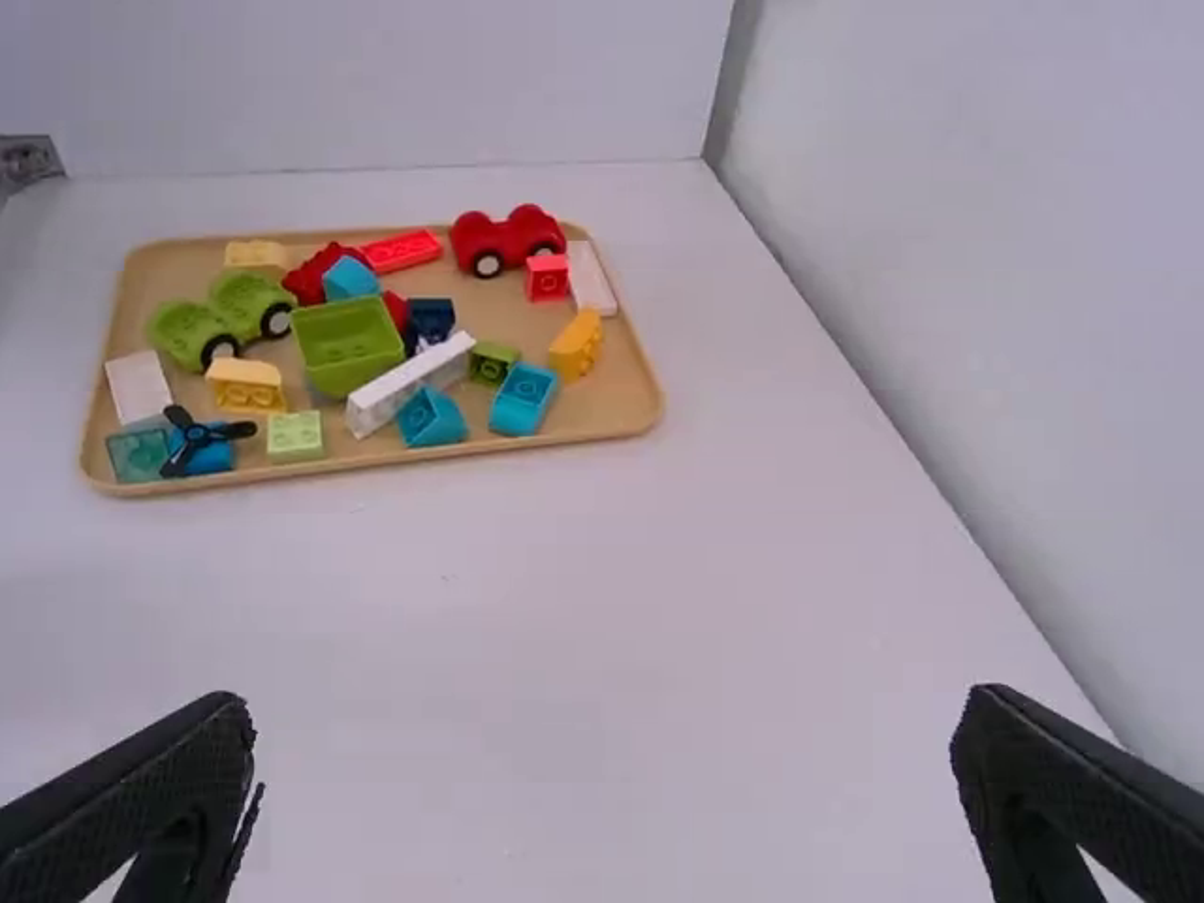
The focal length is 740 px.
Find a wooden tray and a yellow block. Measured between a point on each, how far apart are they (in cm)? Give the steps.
Wooden tray: at (616, 403), depth ≈ 54.2 cm
Yellow block: at (574, 348), depth ≈ 53.0 cm
Difference across the image ≈ 4.8 cm
Depth difference = 54.2 - 53.0 = 1.2 cm
Total distance = sqrt(difference across the image^2 + depth difference^2) = sqrt(4.8^2 + 1.2^2) = 4.9 cm
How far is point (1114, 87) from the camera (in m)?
0.400
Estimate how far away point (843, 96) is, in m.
0.620
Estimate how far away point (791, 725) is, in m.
0.397
